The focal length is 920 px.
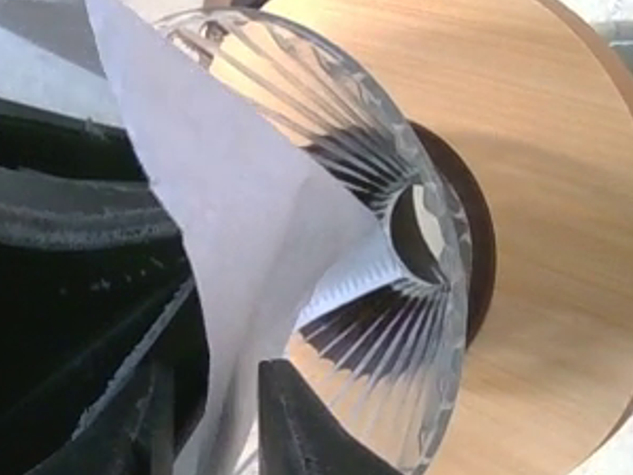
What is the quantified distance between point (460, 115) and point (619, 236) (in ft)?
0.125

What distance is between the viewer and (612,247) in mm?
170

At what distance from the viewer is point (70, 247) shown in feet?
0.400

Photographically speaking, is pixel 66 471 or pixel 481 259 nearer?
pixel 66 471

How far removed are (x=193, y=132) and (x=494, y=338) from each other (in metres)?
0.082

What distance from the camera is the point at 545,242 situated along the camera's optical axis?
177 millimetres

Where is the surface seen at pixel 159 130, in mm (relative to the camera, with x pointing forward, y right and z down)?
(129, -22, -15)

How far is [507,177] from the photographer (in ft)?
0.591

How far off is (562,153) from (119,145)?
80 mm

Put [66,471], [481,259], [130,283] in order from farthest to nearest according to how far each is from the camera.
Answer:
[481,259]
[130,283]
[66,471]

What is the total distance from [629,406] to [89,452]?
0.363 feet

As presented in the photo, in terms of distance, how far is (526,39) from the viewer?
0.174m

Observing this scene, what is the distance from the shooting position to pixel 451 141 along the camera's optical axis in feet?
0.611

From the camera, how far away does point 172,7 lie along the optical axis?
42.3 centimetres

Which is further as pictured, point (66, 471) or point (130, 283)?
point (130, 283)

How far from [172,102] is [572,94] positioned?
0.077 m

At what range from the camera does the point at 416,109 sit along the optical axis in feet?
0.624

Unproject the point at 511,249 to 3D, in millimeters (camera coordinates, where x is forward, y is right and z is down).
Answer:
(182, 37, 2)

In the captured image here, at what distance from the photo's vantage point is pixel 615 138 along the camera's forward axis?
0.547 ft

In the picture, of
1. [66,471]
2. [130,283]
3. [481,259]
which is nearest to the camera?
[66,471]

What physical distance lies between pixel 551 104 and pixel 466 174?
2.2 centimetres

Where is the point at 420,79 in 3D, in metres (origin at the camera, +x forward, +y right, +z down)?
(0.189, 0.020, -0.031)
